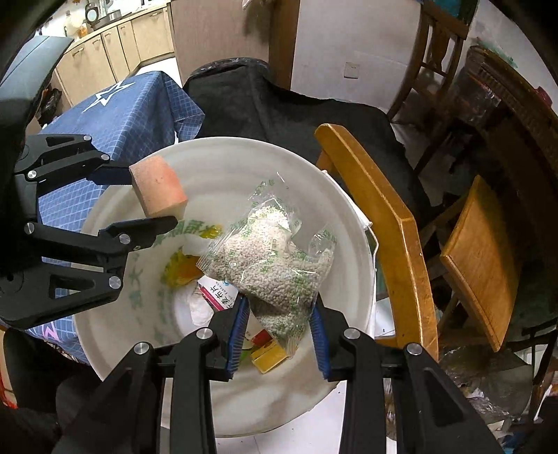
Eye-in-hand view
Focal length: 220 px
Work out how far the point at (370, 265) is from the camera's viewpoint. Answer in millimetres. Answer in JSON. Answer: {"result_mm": 139}
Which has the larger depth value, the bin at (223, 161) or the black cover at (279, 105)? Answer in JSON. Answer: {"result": "black cover"}
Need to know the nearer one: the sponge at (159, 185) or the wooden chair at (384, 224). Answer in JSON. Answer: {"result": "sponge"}
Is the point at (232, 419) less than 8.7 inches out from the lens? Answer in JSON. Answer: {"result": true}
